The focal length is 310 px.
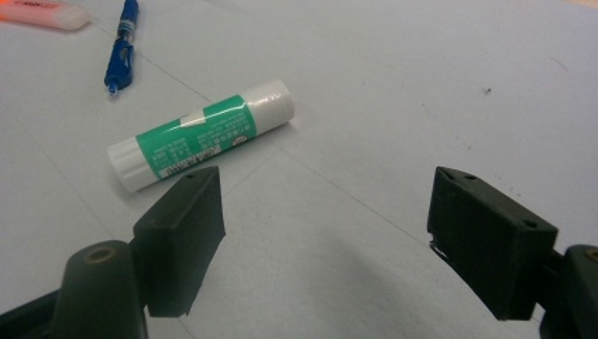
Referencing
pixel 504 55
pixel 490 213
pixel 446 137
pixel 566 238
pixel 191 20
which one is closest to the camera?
pixel 490 213

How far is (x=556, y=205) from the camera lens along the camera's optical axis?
0.15 meters

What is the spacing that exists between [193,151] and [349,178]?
3.21 inches

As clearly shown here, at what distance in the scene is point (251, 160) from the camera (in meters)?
0.17

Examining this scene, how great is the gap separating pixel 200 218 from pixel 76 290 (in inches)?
1.31

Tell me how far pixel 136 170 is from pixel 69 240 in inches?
1.79

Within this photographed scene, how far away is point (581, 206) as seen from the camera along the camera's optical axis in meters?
0.15

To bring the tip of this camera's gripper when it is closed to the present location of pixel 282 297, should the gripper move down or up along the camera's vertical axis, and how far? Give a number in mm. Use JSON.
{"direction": "down", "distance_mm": 47}

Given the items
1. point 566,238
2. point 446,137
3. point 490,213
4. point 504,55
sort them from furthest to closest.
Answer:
1. point 504,55
2. point 446,137
3. point 566,238
4. point 490,213

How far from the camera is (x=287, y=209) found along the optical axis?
15.3 cm

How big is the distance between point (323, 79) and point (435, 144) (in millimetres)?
87

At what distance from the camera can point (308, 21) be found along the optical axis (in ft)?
0.87

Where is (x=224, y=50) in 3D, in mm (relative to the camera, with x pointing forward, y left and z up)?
(240, 58, 93)

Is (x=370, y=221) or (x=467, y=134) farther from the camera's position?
(x=467, y=134)

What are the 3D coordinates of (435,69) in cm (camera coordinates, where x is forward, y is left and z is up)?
(22.0, -9.8, 7.1)

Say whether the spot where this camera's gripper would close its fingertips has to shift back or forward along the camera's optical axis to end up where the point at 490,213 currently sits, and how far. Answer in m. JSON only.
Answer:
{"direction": "back", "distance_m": 0.040}

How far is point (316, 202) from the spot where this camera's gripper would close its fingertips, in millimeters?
44

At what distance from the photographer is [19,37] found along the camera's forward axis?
0.26m

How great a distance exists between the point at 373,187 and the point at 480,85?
119 millimetres

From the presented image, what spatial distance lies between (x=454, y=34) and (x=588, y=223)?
170 mm

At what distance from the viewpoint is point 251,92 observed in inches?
6.70

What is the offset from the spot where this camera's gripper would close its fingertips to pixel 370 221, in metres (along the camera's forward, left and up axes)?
(0.036, -0.026, -0.019)

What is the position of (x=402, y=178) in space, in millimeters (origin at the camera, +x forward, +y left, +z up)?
(163, -55, -5)

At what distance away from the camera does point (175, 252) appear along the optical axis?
0.07 meters

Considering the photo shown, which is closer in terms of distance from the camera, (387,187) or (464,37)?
(387,187)

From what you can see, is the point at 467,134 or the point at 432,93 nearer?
the point at 467,134

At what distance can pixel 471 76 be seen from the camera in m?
0.21
